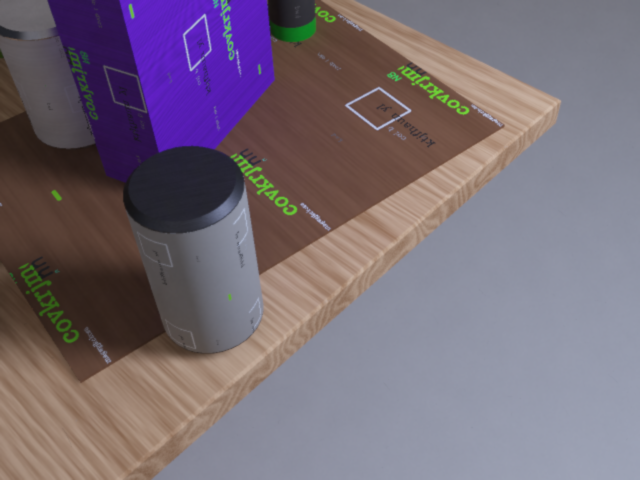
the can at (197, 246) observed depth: 408 mm
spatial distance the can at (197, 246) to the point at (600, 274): 1096 mm
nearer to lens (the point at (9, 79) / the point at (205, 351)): the point at (205, 351)
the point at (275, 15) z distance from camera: 692 mm
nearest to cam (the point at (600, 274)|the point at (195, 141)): the point at (195, 141)
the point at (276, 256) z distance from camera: 539 mm
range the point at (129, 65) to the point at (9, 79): 255 mm
